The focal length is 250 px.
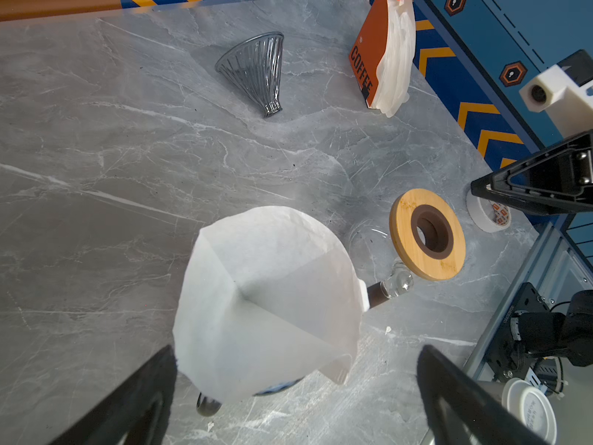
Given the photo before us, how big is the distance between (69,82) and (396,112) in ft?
1.774

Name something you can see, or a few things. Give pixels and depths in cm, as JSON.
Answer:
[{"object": "coffee filter", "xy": [271, 293], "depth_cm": 20.4}]

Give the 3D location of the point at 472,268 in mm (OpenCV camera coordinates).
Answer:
(325, 79, 458)

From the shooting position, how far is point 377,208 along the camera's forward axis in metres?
0.424

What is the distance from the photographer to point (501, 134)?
0.591 meters

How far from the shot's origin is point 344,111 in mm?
466

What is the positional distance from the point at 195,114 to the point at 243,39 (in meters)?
0.179

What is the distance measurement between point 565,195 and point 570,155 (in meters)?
0.034

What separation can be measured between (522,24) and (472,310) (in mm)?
535

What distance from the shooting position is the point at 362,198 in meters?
0.419

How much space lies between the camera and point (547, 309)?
1.579 feet

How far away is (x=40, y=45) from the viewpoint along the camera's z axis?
0.315 meters

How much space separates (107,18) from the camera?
0.358 m

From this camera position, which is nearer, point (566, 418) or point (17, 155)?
point (17, 155)

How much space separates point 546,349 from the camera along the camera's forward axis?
15.24 inches

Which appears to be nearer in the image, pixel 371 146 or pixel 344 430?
pixel 344 430

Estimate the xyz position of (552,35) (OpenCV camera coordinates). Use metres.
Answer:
(0.488, -0.334, 0.464)

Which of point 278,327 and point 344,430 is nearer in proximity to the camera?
point 278,327
